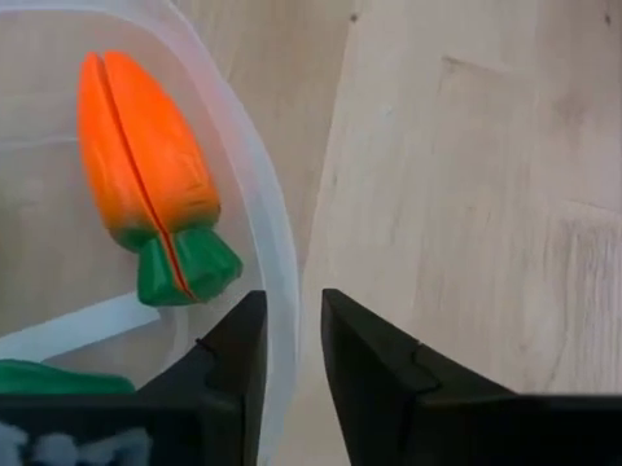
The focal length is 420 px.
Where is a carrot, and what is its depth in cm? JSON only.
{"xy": [147, 163], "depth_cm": 12.0}
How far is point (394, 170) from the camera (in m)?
0.178
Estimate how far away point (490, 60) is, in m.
0.199
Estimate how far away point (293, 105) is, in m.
0.179
